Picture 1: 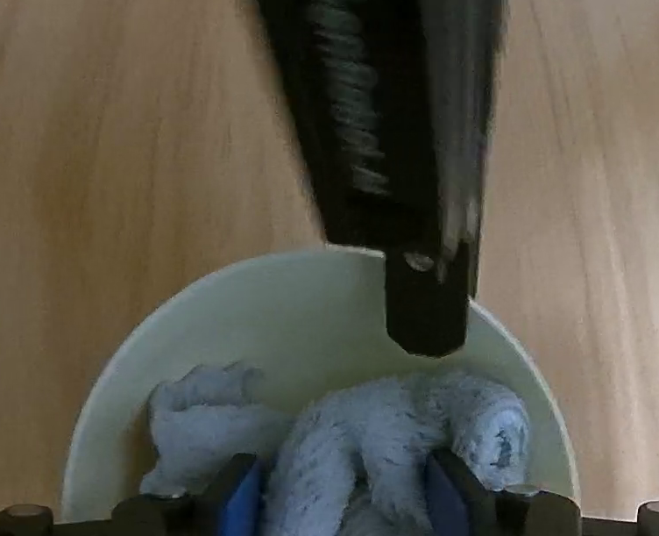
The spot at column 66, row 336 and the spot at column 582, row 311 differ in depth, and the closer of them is the spot at column 66, row 336.
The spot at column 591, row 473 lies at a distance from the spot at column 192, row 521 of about 17.3 cm.
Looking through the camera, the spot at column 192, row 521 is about 9.4 cm away.
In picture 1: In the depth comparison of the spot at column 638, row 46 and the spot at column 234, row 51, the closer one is the spot at column 234, row 51.
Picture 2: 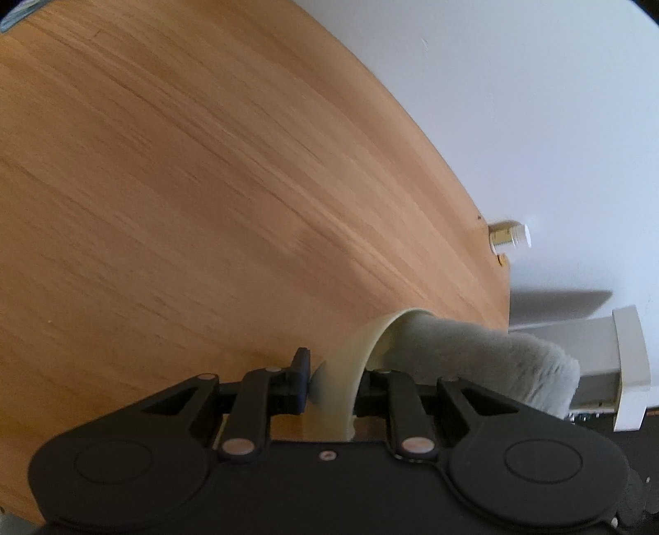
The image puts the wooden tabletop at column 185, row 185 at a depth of 15.4 cm.
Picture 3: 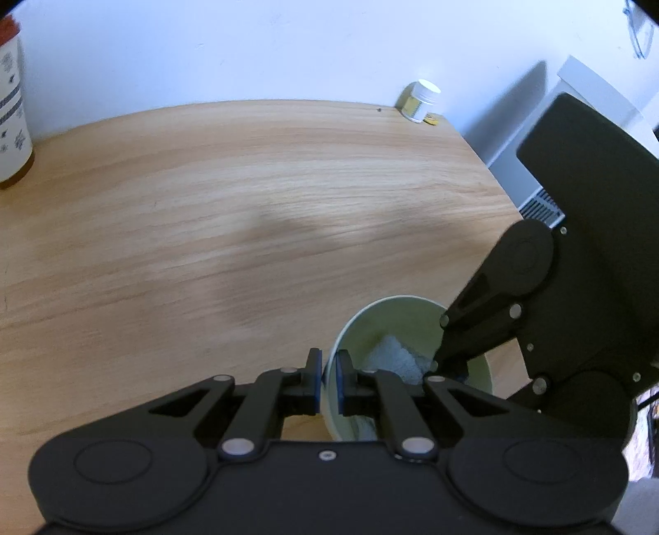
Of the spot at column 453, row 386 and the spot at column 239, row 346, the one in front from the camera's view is the spot at column 453, row 386.
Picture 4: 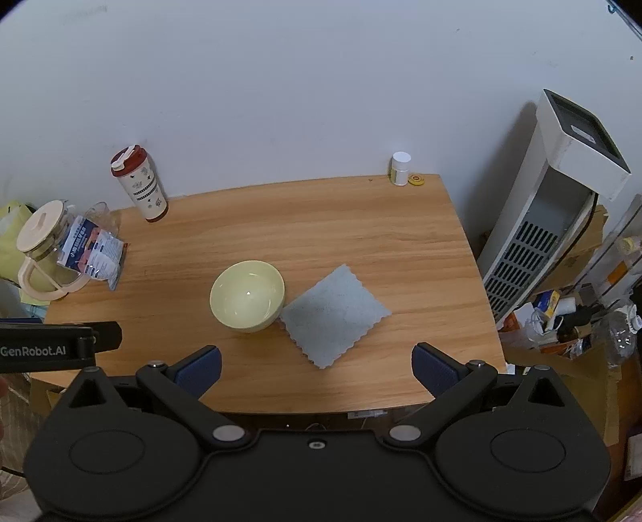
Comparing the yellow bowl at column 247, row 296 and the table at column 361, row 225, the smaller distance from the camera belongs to the yellow bowl.
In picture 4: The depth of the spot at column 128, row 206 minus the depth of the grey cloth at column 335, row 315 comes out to 21.7 cm.
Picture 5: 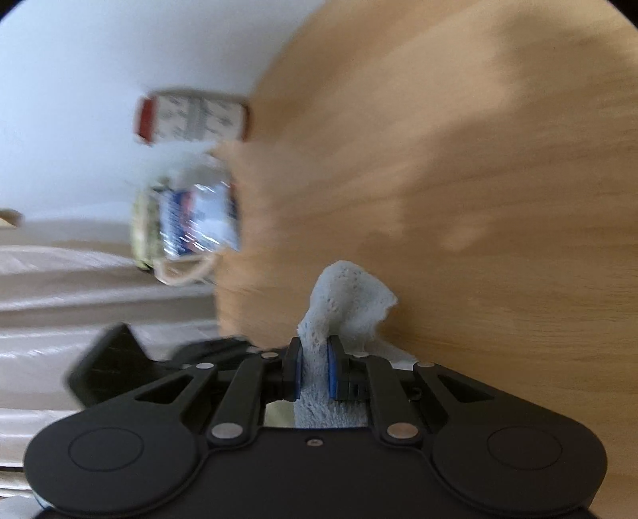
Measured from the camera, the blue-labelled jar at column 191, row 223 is 49.4 cm away.
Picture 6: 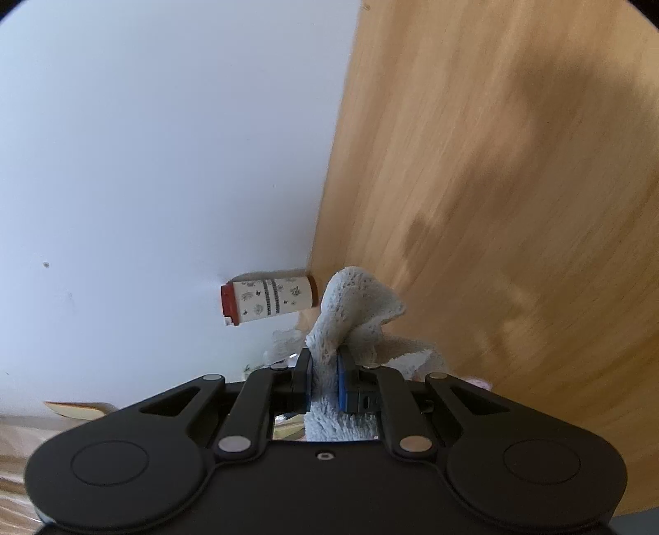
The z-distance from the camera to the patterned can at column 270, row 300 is 56.3 cm.
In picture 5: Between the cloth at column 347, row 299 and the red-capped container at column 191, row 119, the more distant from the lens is the red-capped container.
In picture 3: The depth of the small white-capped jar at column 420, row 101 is 40.8 cm.
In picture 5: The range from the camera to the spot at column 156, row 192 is 53.4 cm.
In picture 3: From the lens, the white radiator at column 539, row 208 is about 51.1 cm away.
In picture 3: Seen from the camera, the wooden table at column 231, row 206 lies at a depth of 25.7 cm.
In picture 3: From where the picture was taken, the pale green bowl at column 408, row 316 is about 17.7 cm away.
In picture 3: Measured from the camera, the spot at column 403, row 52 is 34.6 cm away.
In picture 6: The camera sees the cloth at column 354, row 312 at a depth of 13.5 cm.
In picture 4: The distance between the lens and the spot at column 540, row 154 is 37.8 cm.
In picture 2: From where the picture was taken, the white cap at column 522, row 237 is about 43.2 cm away.
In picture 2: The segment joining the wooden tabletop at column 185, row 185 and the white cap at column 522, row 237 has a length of 48.7 cm.
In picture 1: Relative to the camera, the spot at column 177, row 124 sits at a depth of 22.1 cm.
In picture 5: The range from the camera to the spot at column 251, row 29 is 26.1 cm.
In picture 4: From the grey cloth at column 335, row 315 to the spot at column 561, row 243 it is 46.8 cm.
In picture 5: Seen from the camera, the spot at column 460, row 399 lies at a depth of 7.2 cm.
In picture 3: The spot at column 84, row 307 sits 17.3 cm from the camera.
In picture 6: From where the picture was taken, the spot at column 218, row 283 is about 57.8 cm away.
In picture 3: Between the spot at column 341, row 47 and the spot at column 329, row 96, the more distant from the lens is the spot at column 329, row 96.
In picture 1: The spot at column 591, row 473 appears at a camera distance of 21.6 cm.
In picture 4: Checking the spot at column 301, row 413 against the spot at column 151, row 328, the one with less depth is the spot at column 301, row 413.
